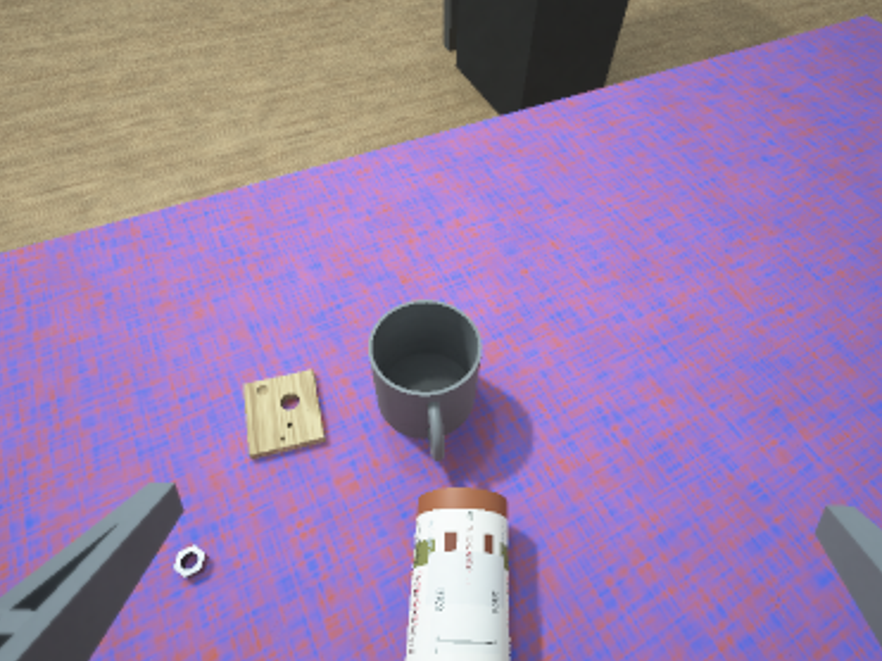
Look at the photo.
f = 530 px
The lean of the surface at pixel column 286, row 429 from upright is 90 degrees.
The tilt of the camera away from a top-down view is 34 degrees.
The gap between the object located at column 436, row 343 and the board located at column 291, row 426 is 0.051 meters.
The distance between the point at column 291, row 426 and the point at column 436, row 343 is 0.149 meters.
